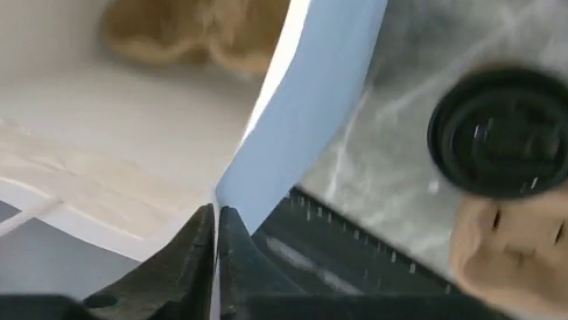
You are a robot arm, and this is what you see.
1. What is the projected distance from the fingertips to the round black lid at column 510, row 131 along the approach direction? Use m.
About 0.104 m.
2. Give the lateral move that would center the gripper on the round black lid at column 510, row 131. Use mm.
Right: 167 mm.
